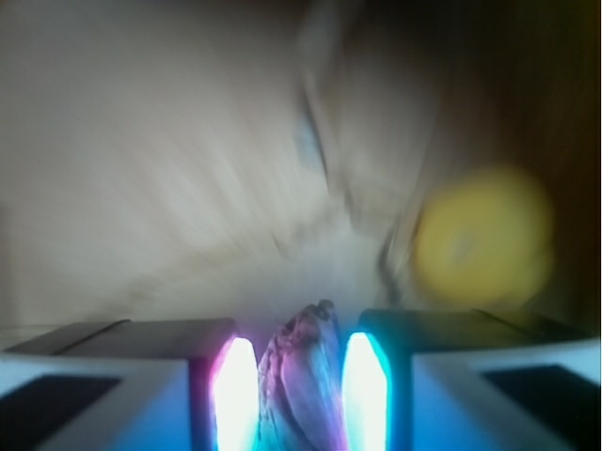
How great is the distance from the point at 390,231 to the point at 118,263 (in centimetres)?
8.4

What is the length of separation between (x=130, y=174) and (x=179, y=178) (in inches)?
0.57

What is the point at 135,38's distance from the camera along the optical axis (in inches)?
3.74

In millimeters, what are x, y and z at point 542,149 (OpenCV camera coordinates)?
(87, -27, 99)

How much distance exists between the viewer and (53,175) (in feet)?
0.292

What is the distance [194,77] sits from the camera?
97 mm

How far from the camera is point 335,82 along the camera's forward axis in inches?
3.96

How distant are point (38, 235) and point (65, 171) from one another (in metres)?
0.021

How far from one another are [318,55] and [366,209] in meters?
0.053

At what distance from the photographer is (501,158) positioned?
102 mm

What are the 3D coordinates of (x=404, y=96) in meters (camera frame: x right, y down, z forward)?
(0.040, -0.045, 0.103)

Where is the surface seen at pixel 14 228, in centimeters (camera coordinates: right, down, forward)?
(-8.1, 0.0, 8.7)

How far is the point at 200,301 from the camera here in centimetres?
9.0

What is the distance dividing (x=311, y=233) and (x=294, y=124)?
0.035 m

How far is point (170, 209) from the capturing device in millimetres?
93

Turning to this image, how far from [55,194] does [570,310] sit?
173 mm

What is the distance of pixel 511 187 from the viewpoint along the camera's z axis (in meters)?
0.102

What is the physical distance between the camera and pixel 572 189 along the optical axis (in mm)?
97
